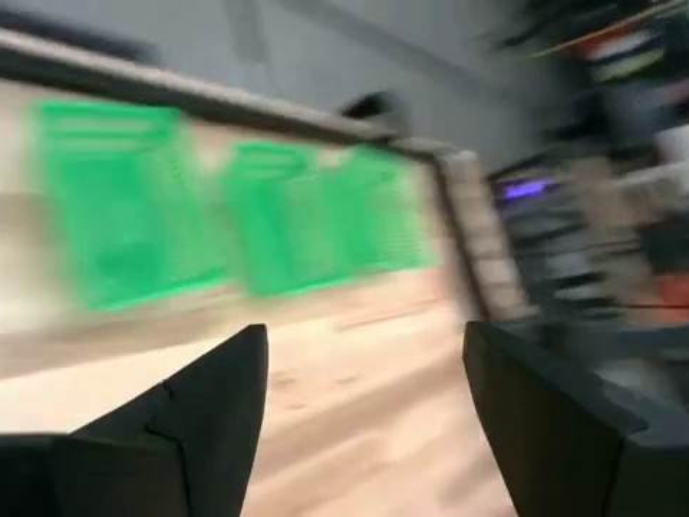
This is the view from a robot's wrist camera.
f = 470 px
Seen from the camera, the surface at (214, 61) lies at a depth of 64.1 inches.
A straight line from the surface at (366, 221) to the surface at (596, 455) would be 22.8 inches long.
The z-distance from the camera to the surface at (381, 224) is 26.0 inches.
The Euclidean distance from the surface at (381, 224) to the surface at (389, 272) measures 2.7 inches.
